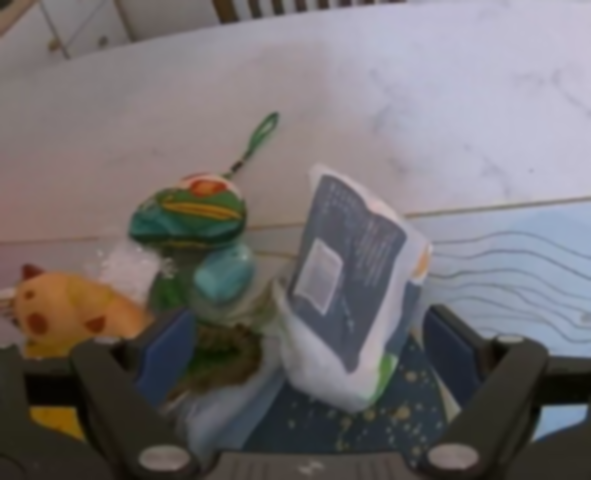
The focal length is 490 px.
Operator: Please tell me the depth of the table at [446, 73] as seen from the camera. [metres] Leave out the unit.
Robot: 0.379
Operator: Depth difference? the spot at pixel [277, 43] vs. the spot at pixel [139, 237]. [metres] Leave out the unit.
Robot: 0.164
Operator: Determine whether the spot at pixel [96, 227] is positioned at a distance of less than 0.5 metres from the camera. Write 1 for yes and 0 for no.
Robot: 1
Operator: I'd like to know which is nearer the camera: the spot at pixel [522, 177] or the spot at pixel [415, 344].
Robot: spot at pixel [415, 344]
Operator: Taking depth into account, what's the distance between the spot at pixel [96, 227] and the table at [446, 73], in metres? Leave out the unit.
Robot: 0.309
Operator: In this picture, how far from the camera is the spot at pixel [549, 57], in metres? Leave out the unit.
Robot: 0.365
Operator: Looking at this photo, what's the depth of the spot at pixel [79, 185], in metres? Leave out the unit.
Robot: 0.398
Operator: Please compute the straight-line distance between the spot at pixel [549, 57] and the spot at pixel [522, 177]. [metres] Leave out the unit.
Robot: 0.153
